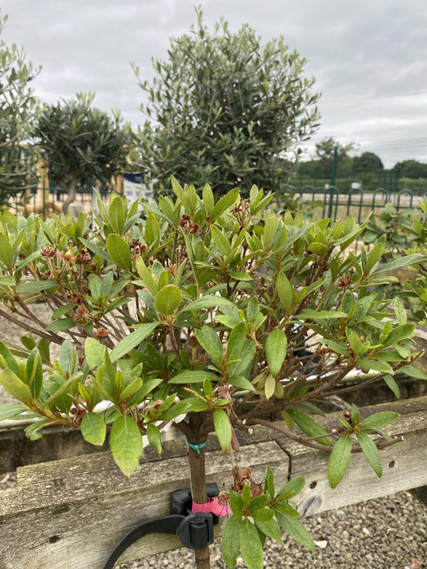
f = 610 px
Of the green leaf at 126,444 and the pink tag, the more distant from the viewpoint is the pink tag.
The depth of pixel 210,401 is 62.7 cm.
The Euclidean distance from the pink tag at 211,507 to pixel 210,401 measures 16.4 cm.
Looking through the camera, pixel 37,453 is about 82.4 cm away.
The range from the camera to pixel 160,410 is 61.9 cm.
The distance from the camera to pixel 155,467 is 73.5 cm.
